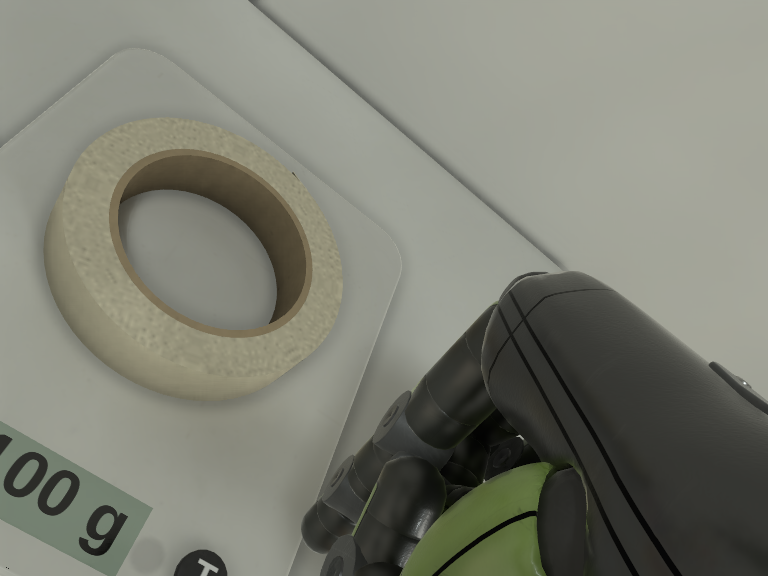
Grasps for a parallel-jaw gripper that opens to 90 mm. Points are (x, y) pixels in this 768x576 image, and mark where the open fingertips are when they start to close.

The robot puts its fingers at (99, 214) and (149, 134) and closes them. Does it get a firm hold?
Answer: No

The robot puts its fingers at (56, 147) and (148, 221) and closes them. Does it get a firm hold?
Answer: Yes

